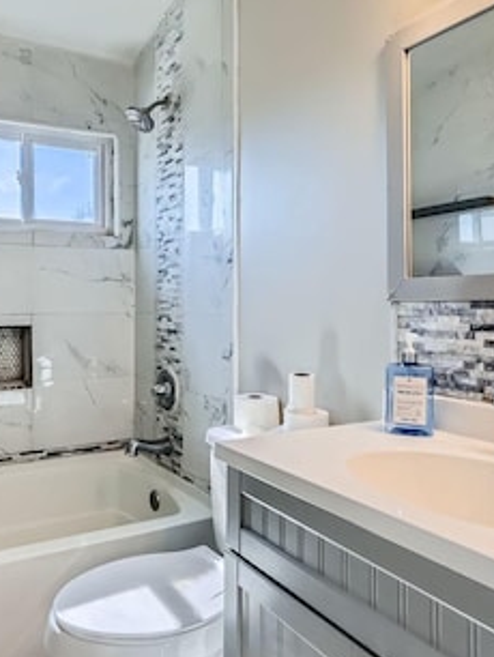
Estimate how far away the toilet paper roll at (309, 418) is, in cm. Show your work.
Endpoints: (283, 418), (329, 418)
Real size ≈ 12.0 cm
Apparent size = 329 − 283 = 46 px
Focal length ≈ 550 px
Depth = focal length × real size / apparent size = 550 × 12.0 / 46 = 143.5 cm
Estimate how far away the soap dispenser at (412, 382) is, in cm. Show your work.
Endpoints: (410, 331), (408, 435)
Real size ≈ 21.9 cm
Apparent size = √((410 − 408)² + (435 − 331)²) = 104 px
Depth = focal length × real size / apparent size = 550 × 21.9 / 104 = 115.8 cm
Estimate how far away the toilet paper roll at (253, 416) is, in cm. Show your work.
Endpoints: (232, 414), (280, 414)
Real size ≈ 14.1 cm
Apparent size = 280 − 232 = 48 px
Depth = focal length × real size / apparent size = 550 × 14.1 / 48 = 161.6 cm
